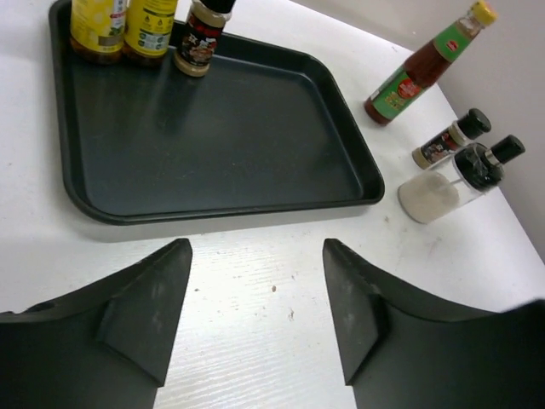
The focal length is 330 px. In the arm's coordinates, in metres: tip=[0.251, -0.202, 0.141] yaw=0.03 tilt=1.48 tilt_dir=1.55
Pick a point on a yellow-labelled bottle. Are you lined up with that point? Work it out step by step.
Yellow-labelled bottle: pixel (97, 20)
Going straight down, the gripper lands at: (174, 317)
Offset right in the image ≈ -0.116 m
Offset up in the image ≈ 0.218 m
Image right, in the arm's axes = (cos(yaw), sin(yaw)) = (cos(0.03), sin(0.03)) = (1.000, 0.030)
Image up, in the arm's axes = (-sin(yaw), cos(yaw)) = (-0.030, 1.000)
Move = offset right × image right + offset up × image up = -0.116 × (1.000, 0.030) + 0.218 × (-0.030, 1.000) = (-0.123, 0.215) m
Goal = tip + move = (0.251, -0.202) + (-0.123, 0.215) = (0.128, 0.013) m
Length of the move = √((-0.123)² + 0.215²) = 0.248 m
Lined up (within 0.02 m)? 0.248 ≥ 0.02, so no
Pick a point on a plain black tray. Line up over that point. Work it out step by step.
Plain black tray: pixel (256, 136)
Going straight down, the gripper lands at: (174, 317)
Offset right in the image ≈ 0.059 m
Offset up in the image ≈ 0.207 m
Image right, in the arm's axes = (cos(yaw), sin(yaw)) = (cos(0.03), sin(0.03)) = (1.000, 0.030)
Image up, in the arm's axes = (-sin(yaw), cos(yaw)) = (-0.030, 1.000)
Move = offset right × image right + offset up × image up = 0.059 × (1.000, 0.030) + 0.207 × (-0.030, 1.000) = (0.053, 0.209) m
Goal = tip + move = (0.251, -0.202) + (0.053, 0.209) = (0.304, 0.007) m
Length of the move = √(0.053² + 0.209²) = 0.216 m
Lined up to begin with (within 0.02 m)? 0.216 ≥ 0.02, so no
